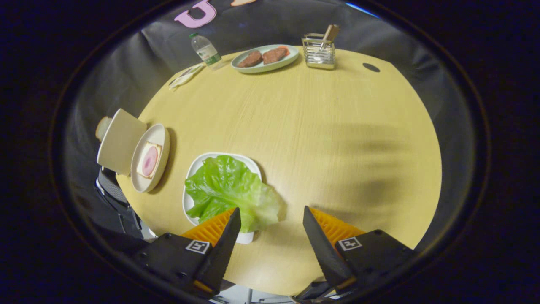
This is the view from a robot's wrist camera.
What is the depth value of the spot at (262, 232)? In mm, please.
The spot at (262, 232) sits about 176 millimetres away.

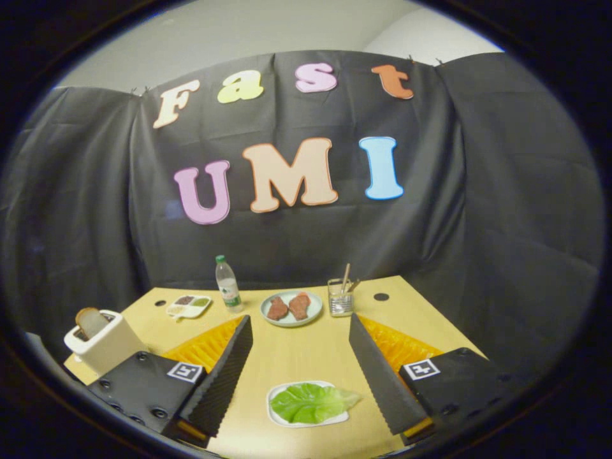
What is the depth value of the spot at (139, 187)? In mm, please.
The spot at (139, 187) sits about 824 millimetres away.

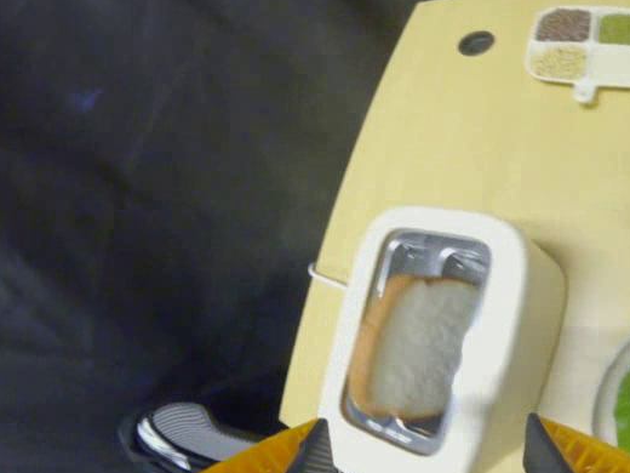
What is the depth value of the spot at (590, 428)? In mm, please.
The spot at (590, 428) sits about 253 millimetres away.

